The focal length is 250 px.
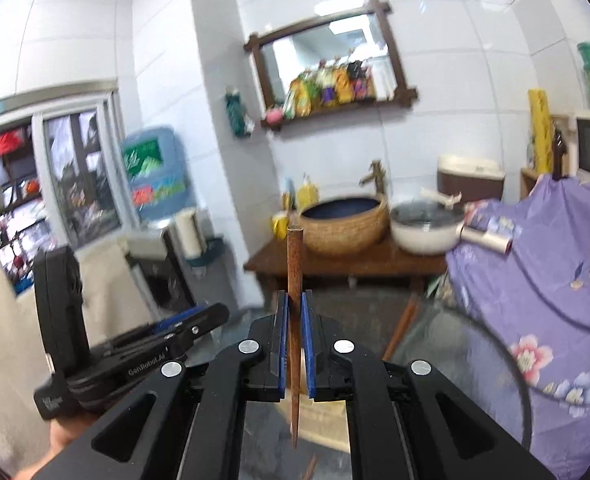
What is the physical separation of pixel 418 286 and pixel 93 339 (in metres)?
1.36

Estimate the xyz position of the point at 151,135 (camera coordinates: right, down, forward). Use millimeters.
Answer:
(-573, -414, 818)

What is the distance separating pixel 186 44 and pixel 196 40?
64 mm

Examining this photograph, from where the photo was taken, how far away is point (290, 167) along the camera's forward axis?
1.28 metres

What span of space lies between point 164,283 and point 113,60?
48.32 inches

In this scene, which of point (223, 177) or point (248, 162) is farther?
point (248, 162)

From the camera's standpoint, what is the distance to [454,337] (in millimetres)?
429

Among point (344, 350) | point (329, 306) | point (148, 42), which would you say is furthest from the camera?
point (148, 42)

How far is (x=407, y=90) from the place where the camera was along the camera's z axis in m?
0.86

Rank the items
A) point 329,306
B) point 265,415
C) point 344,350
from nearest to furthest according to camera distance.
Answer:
point 344,350 < point 265,415 < point 329,306

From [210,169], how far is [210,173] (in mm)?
18

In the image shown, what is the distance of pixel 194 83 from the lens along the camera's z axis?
84.8 cm

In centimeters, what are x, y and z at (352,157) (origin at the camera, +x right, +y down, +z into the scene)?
(27.8, -39.4, 113.8)

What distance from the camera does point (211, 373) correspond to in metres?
0.07

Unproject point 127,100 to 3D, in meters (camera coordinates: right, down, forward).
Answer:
(-0.886, -0.732, 0.953)

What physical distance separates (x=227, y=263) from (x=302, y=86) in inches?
35.73

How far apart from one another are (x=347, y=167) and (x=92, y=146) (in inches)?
50.85

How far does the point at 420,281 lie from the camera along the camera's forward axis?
30.48 inches

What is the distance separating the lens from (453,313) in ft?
1.63

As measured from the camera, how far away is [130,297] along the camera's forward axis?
3.303 ft

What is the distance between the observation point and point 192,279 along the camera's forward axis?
0.99 meters

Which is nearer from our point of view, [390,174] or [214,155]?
[214,155]

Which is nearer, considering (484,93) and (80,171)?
(484,93)
